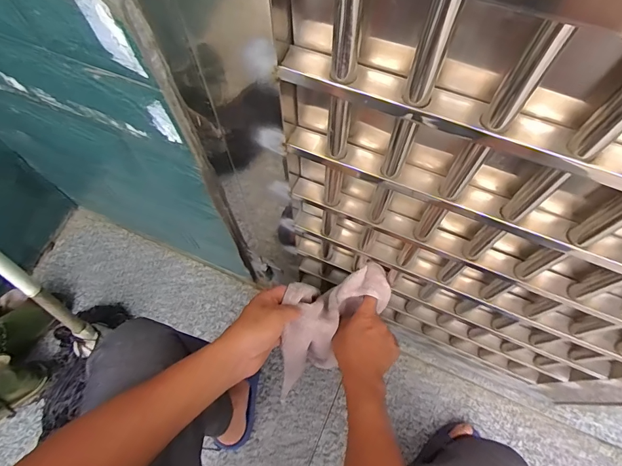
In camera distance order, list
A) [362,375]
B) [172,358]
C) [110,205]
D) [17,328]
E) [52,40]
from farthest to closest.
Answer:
[110,205]
[17,328]
[362,375]
[172,358]
[52,40]

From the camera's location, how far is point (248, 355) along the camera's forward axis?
1.509 feet

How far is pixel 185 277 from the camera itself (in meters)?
0.994

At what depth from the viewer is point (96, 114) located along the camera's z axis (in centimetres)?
49.1

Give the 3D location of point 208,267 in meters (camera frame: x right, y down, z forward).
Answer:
(-0.258, 0.087, 1.004)

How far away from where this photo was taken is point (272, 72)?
0.988 feet

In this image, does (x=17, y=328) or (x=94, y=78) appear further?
(x=17, y=328)

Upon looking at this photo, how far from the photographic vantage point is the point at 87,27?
1.059 feet

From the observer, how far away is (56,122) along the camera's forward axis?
23.69 inches

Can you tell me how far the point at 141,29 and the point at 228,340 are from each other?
0.324 meters

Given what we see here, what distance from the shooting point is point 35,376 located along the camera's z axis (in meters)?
0.860

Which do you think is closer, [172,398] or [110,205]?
[172,398]

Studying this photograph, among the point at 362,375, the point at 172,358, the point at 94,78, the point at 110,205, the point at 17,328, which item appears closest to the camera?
the point at 94,78

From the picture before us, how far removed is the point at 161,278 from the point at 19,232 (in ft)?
1.107

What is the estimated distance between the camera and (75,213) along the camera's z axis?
104.6cm

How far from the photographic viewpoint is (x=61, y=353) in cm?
88.3

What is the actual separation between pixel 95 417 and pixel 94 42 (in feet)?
1.137

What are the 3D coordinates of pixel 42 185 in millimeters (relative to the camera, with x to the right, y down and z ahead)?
(-641, -113, 937)

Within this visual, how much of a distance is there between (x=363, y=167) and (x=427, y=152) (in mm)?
59

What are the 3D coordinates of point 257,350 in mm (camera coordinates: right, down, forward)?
(-62, 137, 468)

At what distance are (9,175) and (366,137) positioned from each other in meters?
0.811

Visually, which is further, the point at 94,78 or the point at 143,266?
the point at 143,266

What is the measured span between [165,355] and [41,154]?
1.829ft
